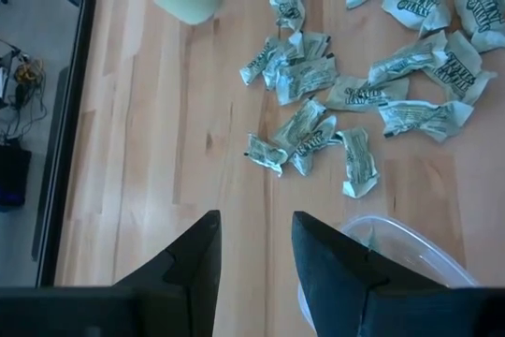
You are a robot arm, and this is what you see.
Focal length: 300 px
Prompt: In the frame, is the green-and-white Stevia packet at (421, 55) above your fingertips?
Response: yes

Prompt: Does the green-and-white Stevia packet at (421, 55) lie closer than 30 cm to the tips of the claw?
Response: yes

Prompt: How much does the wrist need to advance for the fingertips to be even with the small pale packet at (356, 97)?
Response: 15.4 cm

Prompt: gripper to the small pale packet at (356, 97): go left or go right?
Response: right

